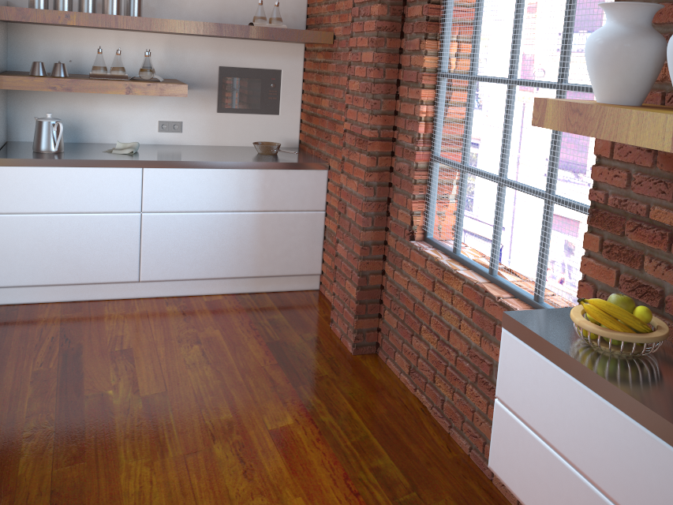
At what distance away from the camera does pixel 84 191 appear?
4.05 meters

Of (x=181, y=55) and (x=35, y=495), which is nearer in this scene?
(x=35, y=495)

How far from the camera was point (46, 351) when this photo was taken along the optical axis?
357 centimetres

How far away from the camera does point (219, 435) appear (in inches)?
116

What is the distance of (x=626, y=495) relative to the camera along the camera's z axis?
5.27 ft

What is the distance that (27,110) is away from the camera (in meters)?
4.46

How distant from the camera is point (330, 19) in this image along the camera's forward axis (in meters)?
4.37

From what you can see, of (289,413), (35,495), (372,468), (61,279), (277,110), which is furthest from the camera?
(277,110)

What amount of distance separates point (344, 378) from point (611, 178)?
186 centimetres

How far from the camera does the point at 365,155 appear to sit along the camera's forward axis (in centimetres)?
352

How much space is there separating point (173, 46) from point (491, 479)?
11.1 feet

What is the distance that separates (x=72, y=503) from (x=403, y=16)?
2.95 m

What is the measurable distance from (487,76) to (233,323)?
6.88 feet

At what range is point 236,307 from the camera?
14.2ft

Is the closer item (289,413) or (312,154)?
(289,413)

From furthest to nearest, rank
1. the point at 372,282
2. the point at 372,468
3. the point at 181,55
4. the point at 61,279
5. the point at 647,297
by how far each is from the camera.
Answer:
the point at 181,55 → the point at 61,279 → the point at 372,282 → the point at 372,468 → the point at 647,297

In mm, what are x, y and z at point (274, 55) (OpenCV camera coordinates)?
(-446, -1416, 4877)

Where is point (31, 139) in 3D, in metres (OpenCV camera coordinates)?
(-2.02, -0.74, 4.53)

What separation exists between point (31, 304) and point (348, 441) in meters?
2.22

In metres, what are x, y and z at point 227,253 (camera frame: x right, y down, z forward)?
(-0.69, 0.00, 4.44)

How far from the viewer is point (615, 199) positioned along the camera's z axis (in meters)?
2.04

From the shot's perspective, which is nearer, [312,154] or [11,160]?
[11,160]

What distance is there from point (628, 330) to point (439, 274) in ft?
4.56
